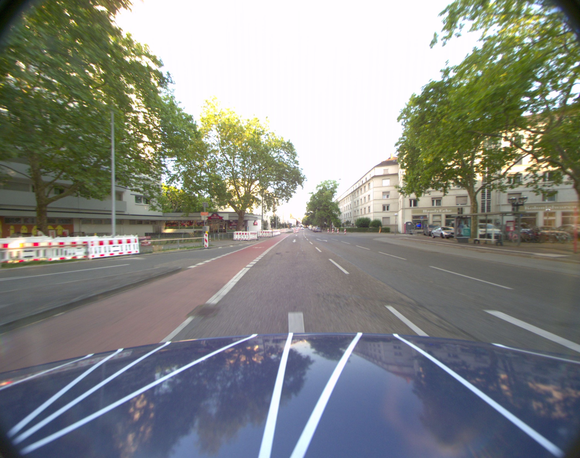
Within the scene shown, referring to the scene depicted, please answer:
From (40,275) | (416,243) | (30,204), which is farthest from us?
(30,204)

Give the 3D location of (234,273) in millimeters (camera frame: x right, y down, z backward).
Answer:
(-2043, 1526, -7342)

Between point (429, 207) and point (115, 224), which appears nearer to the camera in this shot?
point (115, 224)

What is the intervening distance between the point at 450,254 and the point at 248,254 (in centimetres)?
1265

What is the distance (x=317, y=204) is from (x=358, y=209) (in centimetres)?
1297

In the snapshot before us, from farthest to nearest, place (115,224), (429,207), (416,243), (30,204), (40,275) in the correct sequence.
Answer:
(429,207) → (115,224) → (30,204) → (416,243) → (40,275)

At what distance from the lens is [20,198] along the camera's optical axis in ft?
66.1

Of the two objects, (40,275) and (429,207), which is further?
(429,207)

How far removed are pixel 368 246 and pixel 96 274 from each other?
1635 centimetres

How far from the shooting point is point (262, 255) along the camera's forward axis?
12.2 meters

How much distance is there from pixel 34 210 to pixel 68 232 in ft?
11.3

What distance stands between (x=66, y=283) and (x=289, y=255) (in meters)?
8.77

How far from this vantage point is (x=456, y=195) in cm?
3528

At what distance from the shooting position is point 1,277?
293 inches

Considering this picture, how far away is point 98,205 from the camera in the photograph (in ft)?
84.3

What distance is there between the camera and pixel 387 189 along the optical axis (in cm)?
4771

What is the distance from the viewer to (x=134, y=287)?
535 cm

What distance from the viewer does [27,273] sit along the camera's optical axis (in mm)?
8126

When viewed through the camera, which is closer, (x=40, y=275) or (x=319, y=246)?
(x=40, y=275)

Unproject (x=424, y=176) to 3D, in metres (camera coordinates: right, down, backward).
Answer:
(12.85, -5.29, -19.60)

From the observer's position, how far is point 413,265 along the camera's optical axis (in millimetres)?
8620

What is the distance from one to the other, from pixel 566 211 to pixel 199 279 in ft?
163

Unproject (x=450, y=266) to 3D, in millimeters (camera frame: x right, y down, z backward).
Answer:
(6676, 1477, -8551)
